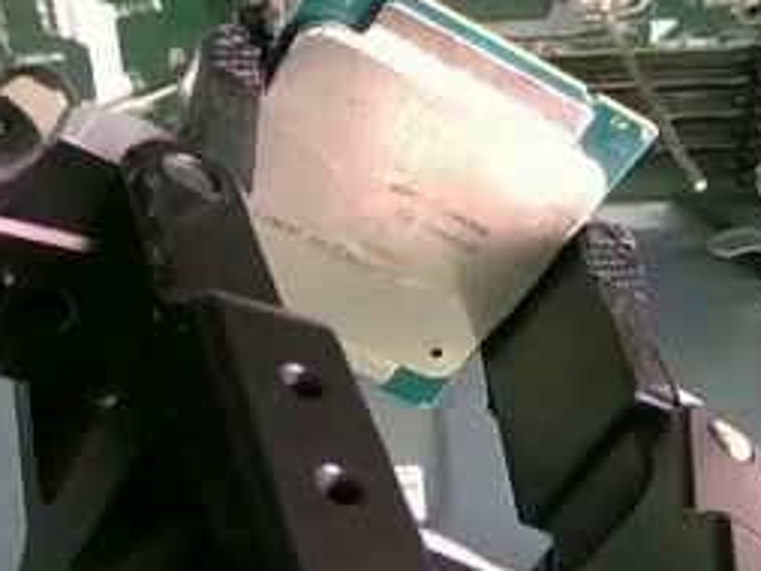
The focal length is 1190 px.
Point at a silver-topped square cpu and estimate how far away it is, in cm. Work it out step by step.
Location: (416, 190)
Endpoints: (258, 106), (542, 270)
Span in the image = √((542 − 258)² + (270 − 106)²) = 328 px
Actual span ≈ 4.2 cm
Distance from the camera = focal length × actual span / span in the image = 1190 × 4.2 / 328 = 15.2 cm
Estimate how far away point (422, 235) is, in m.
0.15
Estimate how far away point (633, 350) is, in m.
0.13
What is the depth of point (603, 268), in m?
0.14
